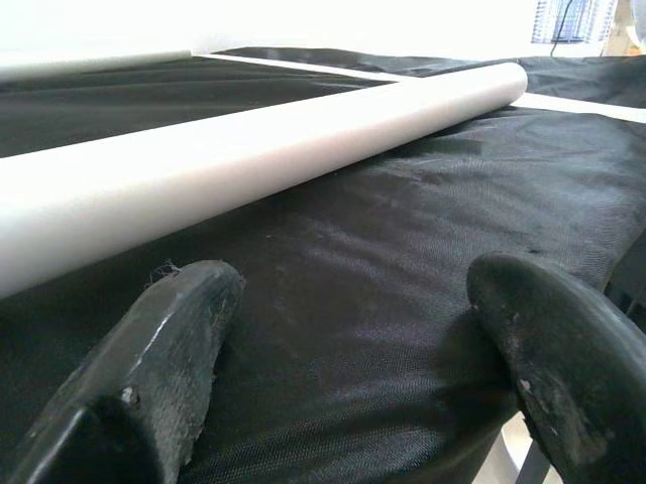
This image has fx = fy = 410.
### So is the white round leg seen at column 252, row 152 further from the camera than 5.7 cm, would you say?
Yes

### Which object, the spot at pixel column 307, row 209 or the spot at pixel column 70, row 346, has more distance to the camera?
The spot at pixel column 307, row 209

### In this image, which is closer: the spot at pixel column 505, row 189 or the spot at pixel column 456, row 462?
The spot at pixel column 456, row 462

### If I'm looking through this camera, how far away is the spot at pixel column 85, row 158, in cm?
10.6 cm

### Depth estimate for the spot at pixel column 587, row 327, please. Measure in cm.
6.3 cm

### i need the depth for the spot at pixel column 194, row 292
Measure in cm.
7.4 cm

